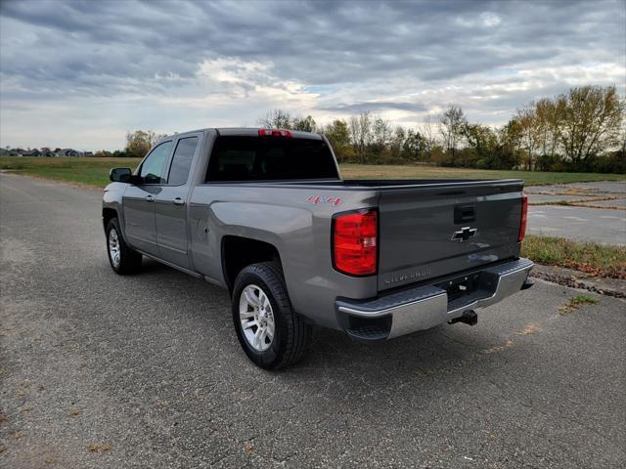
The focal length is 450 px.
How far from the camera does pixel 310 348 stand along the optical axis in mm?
3797

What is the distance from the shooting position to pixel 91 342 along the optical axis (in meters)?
3.89

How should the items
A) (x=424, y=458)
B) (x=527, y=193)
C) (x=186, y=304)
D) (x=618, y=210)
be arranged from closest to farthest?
(x=424, y=458)
(x=186, y=304)
(x=618, y=210)
(x=527, y=193)

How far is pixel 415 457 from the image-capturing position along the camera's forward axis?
241 cm

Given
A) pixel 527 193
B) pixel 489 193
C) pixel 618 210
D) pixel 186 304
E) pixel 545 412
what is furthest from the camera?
pixel 527 193

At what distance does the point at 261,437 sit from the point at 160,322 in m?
2.17

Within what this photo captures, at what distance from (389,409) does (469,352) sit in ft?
3.85

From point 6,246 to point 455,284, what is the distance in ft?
27.0

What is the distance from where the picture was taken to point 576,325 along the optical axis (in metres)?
4.26

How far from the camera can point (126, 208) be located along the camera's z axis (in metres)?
5.65

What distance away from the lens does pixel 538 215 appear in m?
12.5

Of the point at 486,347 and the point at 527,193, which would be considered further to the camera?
the point at 527,193

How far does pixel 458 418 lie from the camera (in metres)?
2.78

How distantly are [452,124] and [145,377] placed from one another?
77.0 meters

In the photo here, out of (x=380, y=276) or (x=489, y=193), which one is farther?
(x=489, y=193)

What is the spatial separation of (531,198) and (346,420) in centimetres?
1807

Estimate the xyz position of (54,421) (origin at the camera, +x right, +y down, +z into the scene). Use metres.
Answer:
(-1.58, 1.15, 2.74)

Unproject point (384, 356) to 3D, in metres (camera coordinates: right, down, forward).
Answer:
(0.59, 0.99, 3.65)

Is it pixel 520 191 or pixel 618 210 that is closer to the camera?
pixel 520 191

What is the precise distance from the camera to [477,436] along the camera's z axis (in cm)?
260

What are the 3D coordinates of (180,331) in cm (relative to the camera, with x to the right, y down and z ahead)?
(-123, 90, 416)

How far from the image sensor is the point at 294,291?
303 cm

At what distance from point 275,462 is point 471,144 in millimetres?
75126
